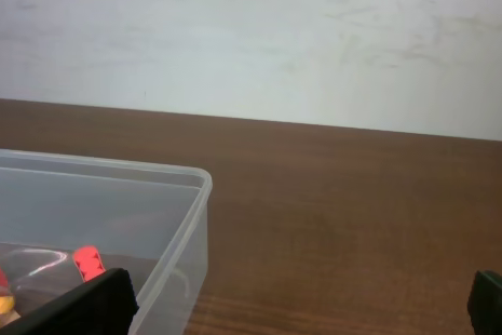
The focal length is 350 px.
The off-center distance of the container located at x=45, y=203 from the gripper centerline is 22.8 cm to the left.
Measured along the approach axis, the fingertips are short of the container located at x=45, y=203 by 19.3 cm.
